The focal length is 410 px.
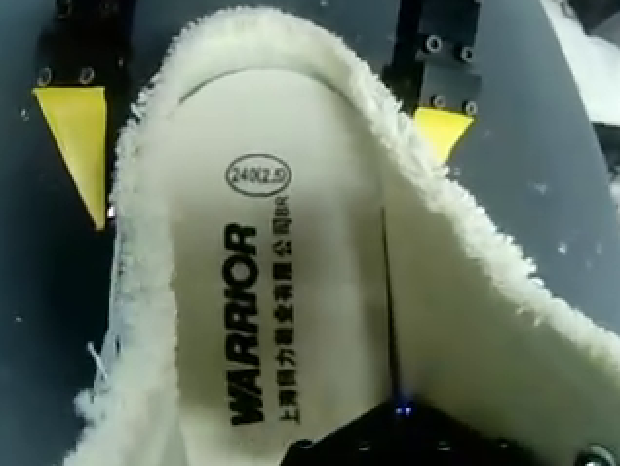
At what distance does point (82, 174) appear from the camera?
3.48 inches

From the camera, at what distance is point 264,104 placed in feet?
0.373

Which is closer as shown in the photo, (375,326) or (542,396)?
(542,396)

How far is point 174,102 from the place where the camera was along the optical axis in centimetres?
10.1

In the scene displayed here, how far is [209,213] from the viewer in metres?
0.107

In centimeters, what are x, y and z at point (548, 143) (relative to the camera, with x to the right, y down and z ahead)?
(12.2, -5.0, 18.6)

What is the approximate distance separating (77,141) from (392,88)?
0.088m

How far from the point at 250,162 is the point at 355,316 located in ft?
0.165

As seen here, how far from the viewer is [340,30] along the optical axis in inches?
6.45

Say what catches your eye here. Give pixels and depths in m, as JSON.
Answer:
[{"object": "printed insole", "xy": [256, 309], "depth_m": 0.105}]

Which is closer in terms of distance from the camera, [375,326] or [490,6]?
[375,326]

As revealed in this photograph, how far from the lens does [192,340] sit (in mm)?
101

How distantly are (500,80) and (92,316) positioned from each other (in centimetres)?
20.7

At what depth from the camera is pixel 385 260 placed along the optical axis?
0.112m

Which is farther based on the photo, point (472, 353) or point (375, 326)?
point (375, 326)

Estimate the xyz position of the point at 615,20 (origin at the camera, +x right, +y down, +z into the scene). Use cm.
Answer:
(138.8, -108.8, 139.4)

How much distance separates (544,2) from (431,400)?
212.2cm

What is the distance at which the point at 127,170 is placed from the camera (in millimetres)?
79
